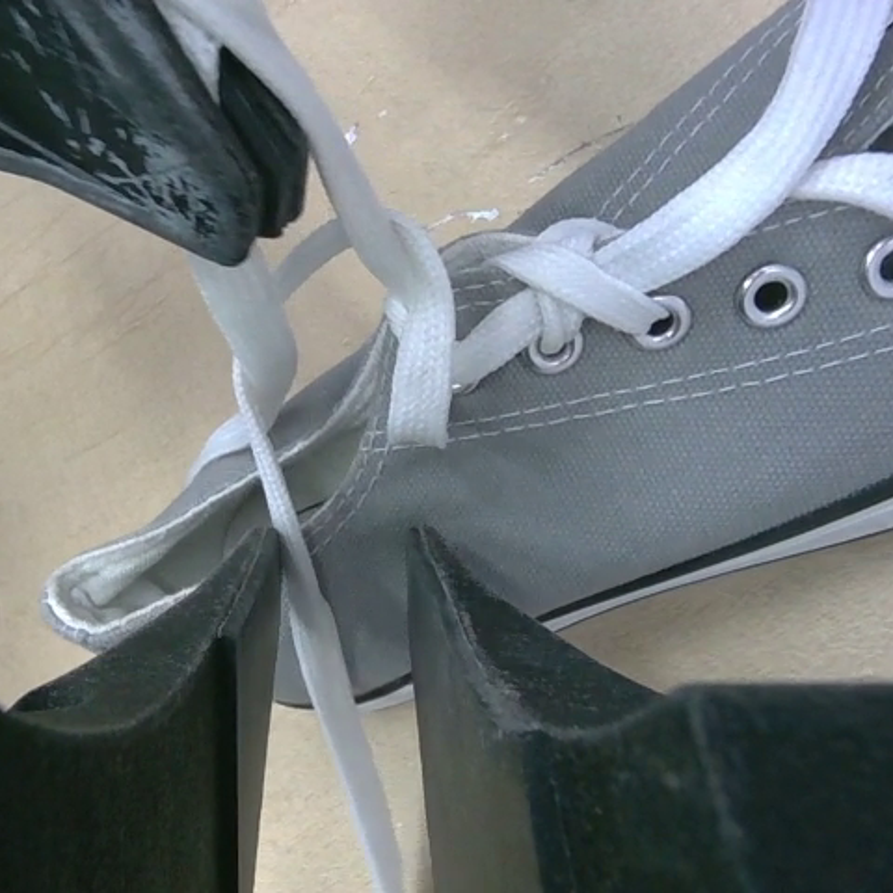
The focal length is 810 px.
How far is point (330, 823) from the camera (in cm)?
20.5
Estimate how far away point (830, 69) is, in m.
0.111
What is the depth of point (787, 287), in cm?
12.0
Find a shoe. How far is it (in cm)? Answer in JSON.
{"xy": [786, 348], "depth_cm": 12.1}
